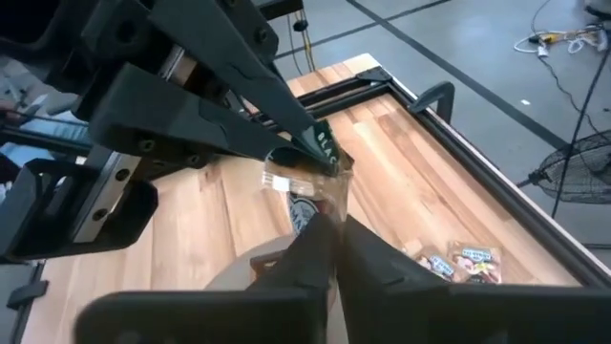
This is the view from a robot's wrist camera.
[request] what's the forward distance to the small tea packet at [475, 258] from the fingertips along the gripper's axis
[reply] 9.3 in
[request] how far to strafe and how far to raise or lower to aim at the small tea packet at [475, 258]
[reply] right by 8.3 in / down by 7.3 in
